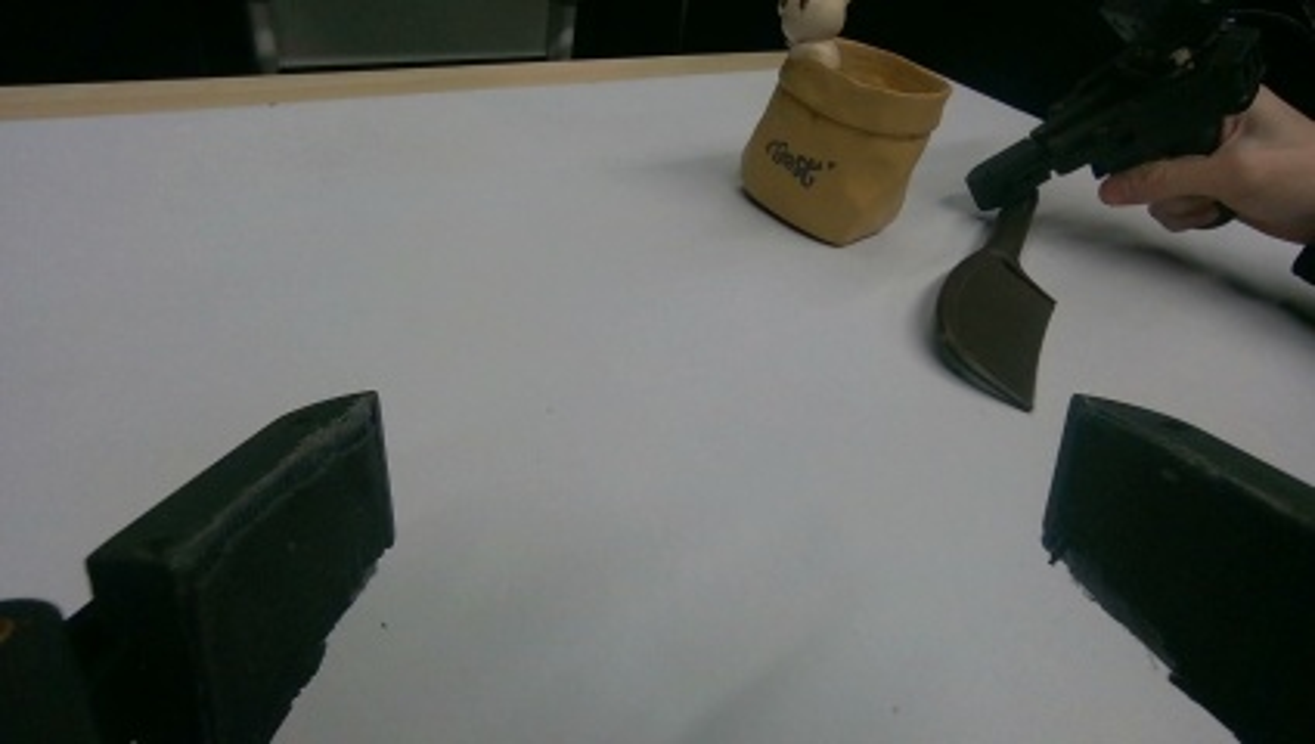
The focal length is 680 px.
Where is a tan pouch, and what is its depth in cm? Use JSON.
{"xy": [845, 147], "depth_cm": 30.4}
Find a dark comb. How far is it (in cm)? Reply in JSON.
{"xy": [990, 317], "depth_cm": 29.3}
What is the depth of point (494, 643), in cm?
15.5
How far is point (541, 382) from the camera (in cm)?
22.3
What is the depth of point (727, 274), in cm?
29.7
